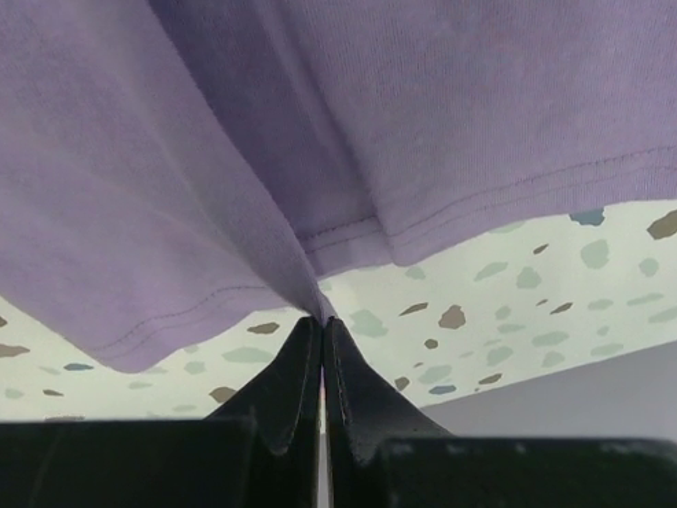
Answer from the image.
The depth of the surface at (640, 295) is 241 millimetres.
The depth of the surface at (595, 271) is 217 millimetres.
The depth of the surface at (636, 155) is 155 millimetres.
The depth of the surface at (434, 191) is 154 millimetres.
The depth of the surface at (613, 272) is 220 millimetres.
